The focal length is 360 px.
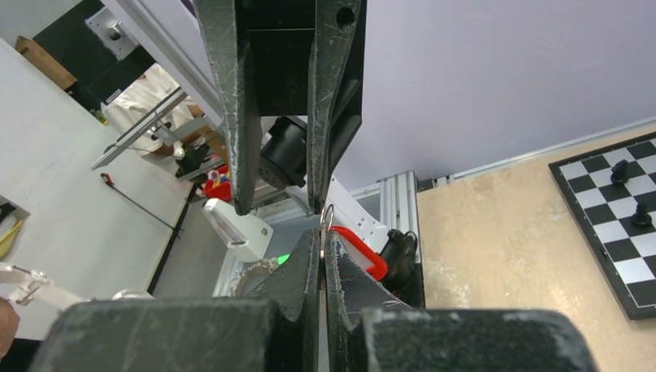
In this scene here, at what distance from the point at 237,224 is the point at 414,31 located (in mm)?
612

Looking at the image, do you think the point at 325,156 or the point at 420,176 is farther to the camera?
the point at 420,176

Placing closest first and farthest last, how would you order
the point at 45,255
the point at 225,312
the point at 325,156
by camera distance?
the point at 225,312, the point at 325,156, the point at 45,255

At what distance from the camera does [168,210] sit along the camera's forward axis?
295.6cm

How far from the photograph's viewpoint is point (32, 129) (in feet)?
7.202

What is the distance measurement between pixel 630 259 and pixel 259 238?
78.7 cm

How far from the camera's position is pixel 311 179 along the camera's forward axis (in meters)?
0.149

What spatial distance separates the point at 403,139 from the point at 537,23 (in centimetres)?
34.2

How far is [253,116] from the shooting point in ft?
0.538

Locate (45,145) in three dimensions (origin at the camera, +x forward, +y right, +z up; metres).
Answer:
(2.232, -1.780, 0.253)

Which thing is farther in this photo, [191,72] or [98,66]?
[98,66]

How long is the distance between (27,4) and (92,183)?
51.22 inches

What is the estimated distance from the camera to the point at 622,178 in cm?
60.8

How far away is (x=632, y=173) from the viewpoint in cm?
61.3

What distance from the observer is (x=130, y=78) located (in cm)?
104.4

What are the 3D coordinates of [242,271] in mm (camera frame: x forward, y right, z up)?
(994, -238, -238)

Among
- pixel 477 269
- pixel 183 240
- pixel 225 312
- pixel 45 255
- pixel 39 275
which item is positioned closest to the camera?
pixel 225 312

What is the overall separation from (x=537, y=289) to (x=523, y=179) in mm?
244

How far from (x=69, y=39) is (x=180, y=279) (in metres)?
1.930

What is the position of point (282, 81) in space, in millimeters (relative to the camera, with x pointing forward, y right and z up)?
(192, -25, 56)

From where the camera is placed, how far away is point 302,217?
1020mm

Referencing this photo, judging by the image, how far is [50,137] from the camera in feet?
7.460

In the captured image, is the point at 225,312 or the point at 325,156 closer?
the point at 225,312
